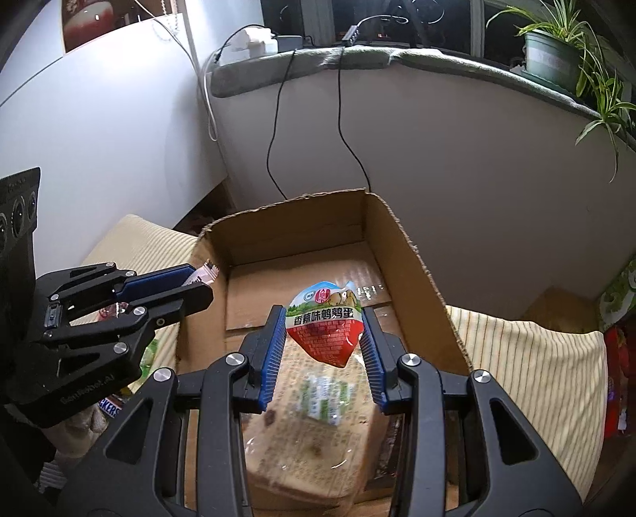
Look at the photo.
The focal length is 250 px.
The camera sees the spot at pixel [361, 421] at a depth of 11.5 cm.
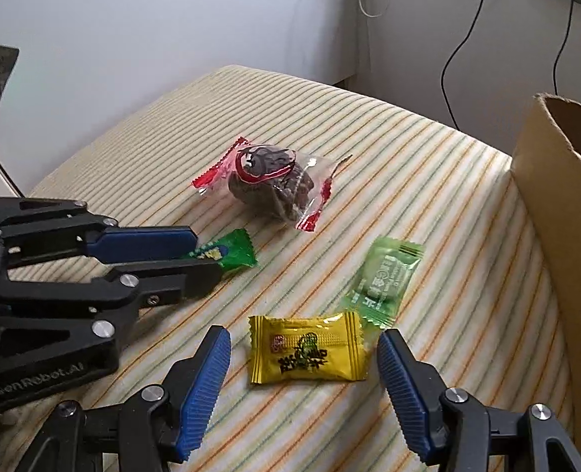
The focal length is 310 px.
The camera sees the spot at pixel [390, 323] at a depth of 12.0 cm.
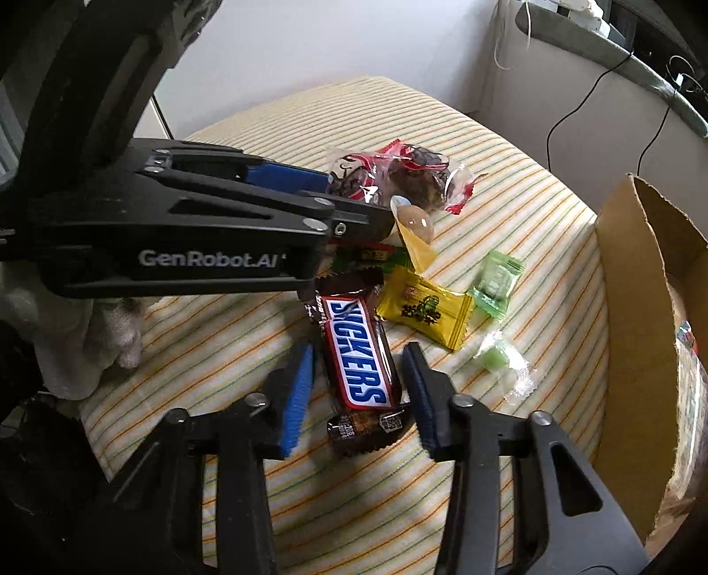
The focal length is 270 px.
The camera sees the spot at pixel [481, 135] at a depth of 22.1 cm.
